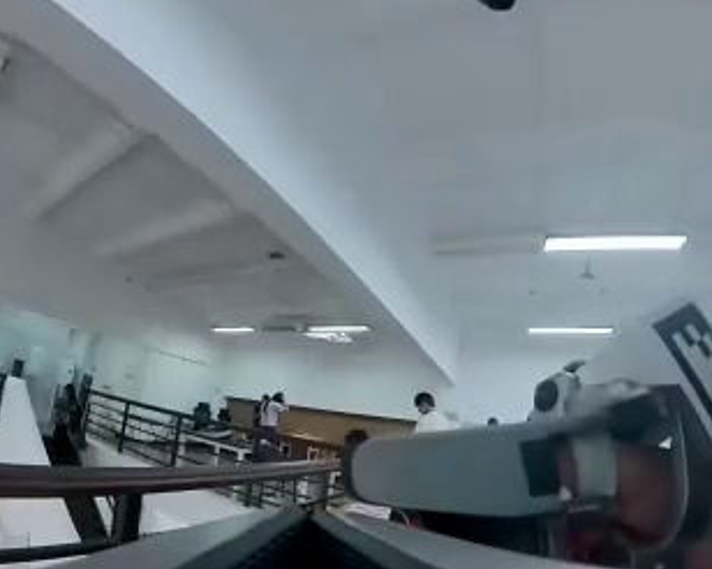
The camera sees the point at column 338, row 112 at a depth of 98 in.
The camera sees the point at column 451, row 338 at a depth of 247 in.
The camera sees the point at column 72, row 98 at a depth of 112 in.
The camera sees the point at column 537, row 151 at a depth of 131 in.
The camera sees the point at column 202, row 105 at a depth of 47 in.
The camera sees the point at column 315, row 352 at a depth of 302 in.
